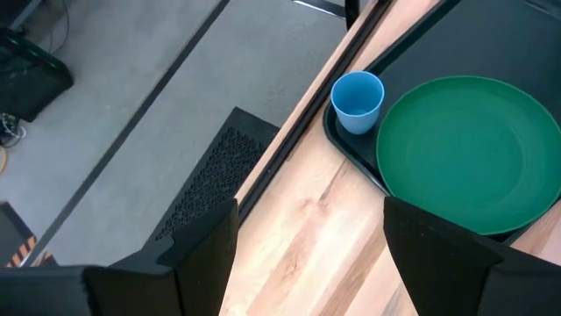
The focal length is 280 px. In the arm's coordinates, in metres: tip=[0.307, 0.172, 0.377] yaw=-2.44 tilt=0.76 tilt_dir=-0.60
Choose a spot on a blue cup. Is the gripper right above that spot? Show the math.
Blue cup: at (357, 90)
Going straight down, the gripper lands at: (351, 259)
Gap right in the image ≈ 0.038 m
Gap up in the image ≈ 0.261 m
Image right, in the arm's axes = (cos(yaw), sin(yaw)) = (cos(-2.44), sin(-2.44)) = (-0.764, -0.645)
Image up, in the arm's axes = (-sin(yaw), cos(yaw)) = (0.645, -0.764)
Move = gap right × image right + gap up × image up = 0.038 × (-0.764, -0.645) + 0.261 × (0.645, -0.764) = (0.139, -0.224) m
New position = tip + move = (0.307, 0.172) + (0.139, -0.224) = (0.446, -0.052) m
Distance to move = √(0.139² + (-0.224)²) = 0.264 m
Lined up (within 0.02 m)? 0.264 ≥ 0.02, so no
